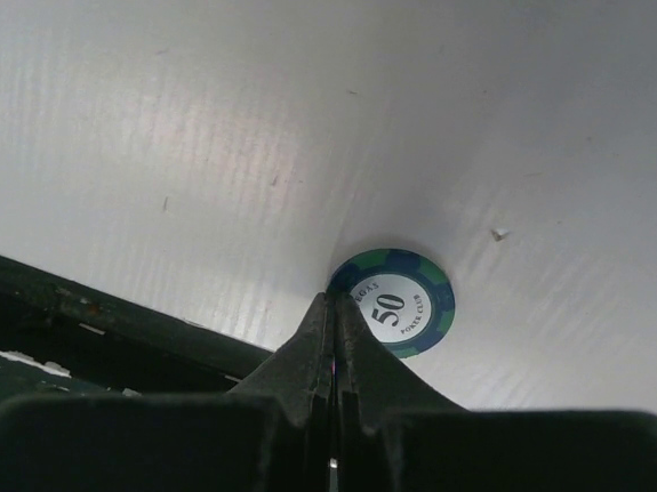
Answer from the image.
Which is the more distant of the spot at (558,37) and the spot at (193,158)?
the spot at (193,158)
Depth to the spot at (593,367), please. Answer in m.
0.156 m
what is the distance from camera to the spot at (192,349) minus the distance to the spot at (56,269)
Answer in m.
0.035 m
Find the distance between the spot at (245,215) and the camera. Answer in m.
0.144 m
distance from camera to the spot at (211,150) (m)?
0.135 m
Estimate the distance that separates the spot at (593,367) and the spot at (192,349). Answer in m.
0.145 m
